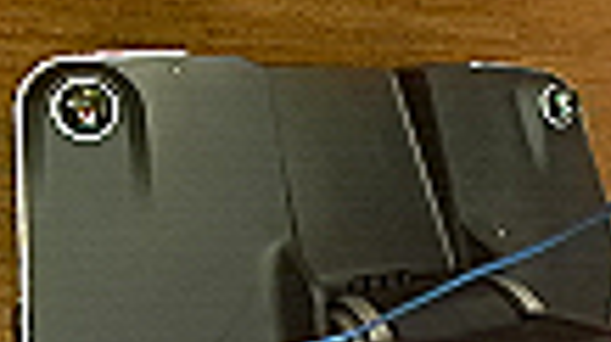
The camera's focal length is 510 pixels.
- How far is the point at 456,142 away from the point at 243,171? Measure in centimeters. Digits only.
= 24.9
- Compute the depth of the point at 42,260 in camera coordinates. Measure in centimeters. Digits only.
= 39.3
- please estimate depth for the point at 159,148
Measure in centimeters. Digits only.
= 44.7
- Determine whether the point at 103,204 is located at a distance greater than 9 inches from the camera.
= yes
